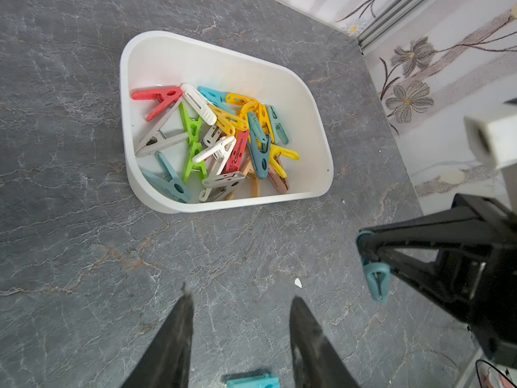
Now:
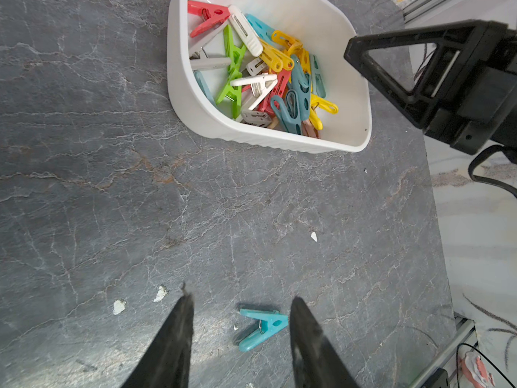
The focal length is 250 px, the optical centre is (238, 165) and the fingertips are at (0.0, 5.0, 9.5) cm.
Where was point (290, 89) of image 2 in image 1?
[249, 147]
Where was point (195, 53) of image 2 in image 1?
[153, 138]
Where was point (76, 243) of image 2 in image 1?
[47, 353]
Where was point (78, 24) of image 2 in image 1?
[37, 138]
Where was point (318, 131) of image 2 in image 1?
[284, 178]
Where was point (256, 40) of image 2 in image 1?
[209, 111]
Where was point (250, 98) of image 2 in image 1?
[215, 163]
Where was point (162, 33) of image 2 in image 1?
[120, 124]
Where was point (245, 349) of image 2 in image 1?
out of view
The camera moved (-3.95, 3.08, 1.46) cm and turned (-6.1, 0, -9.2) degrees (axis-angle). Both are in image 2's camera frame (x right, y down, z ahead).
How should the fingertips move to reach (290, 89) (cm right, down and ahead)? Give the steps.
Same point in image 1: (249, 147)
Lens distortion: small
Without the rotation = (249, 147) rotated by (6.1, 0, 9.2) degrees = (254, 122)
Disparity in x = 254 - 290 = -36 px
Pixels from centre = 254 - 238 = 16 px
Depth = (focal length * move right - pixels from centre * move ahead) / disparity = (250 * (-3.95) - 16 * 1.46) / (-36) = (-987.5 - 23.36) / (-36) = -1010.86 / (-36) = 28.1 cm
Right of the camera ~ 5.8 cm
Down from the camera ~ -8.0 cm
Offset = (right, down, depth) - fingertips = (5.8, -8.0, 28.1) - (0.0, 5.0, 9.5) = (5.8, -13.0, 18.6) cm
Between the fingers? no
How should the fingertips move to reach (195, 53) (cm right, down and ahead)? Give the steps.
Same point in image 1: (153, 138)
Lens distortion: small, but non-square pixels can throw off triangulation
Depth by eye ~ 23.0 cm
Right of the camera ~ -4.0 cm
Down from the camera ~ -9.6 cm
Offset = (right, down, depth) - fingertips = (-4.0, -9.6, 23.0) - (0.0, 5.0, 9.5) = (-4.0, -14.6, 13.5) cm
Between the fingers? no
